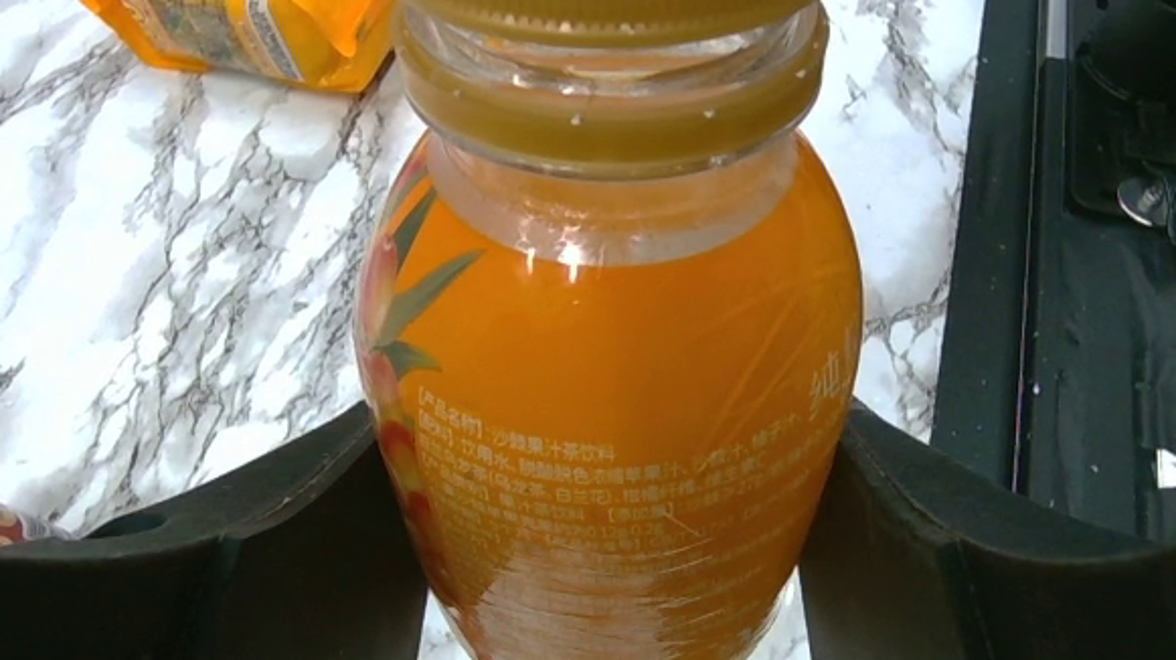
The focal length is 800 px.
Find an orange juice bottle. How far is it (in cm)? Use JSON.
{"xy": [610, 318], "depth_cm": 7.1}
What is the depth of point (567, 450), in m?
0.07
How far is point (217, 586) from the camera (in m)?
0.07
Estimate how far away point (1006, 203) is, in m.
0.38
